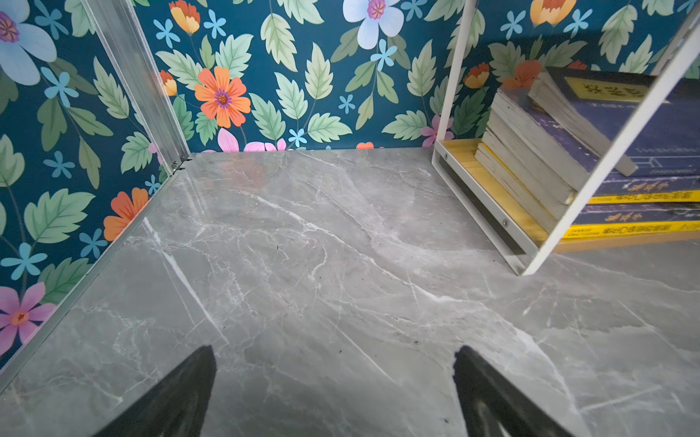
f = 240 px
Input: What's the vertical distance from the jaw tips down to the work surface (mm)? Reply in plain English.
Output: The drop is 86mm.
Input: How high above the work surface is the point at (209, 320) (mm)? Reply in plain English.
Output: Its height is 0mm.
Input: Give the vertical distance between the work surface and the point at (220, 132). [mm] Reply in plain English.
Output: It's 18mm up.
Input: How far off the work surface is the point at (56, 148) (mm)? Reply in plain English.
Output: It's 72mm up.
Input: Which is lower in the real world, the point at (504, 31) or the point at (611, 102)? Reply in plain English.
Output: The point at (611, 102) is lower.
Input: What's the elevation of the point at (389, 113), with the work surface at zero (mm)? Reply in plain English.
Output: It's 42mm up.
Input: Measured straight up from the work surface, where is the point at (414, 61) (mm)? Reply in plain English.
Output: It's 114mm up.
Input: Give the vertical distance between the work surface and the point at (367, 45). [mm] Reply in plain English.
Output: It's 135mm up.
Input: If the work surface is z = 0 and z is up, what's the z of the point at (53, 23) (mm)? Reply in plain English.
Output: It's 174mm up.
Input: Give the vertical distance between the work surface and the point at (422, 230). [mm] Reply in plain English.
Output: It's 0mm up.
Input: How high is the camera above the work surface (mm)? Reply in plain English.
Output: The camera is at 186mm.
